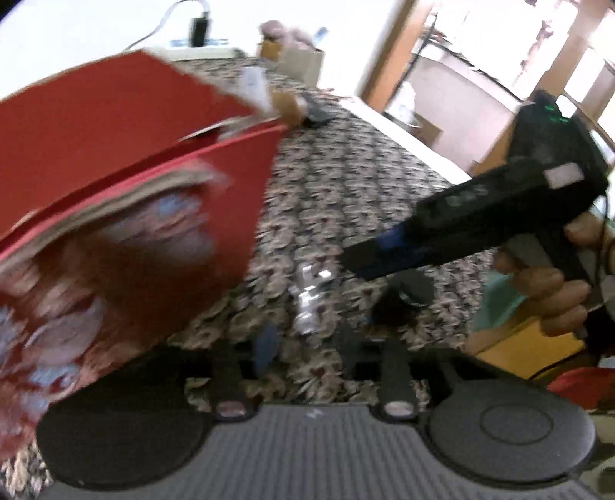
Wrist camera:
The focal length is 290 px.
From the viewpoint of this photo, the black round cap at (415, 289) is 221 mm away.
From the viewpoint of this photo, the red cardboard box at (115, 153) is 226 mm away.
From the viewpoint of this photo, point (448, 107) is 1942 mm away.
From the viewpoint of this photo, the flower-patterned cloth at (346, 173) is 352 mm away.
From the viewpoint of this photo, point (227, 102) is 139 mm away.
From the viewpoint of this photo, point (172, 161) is 90 mm away.
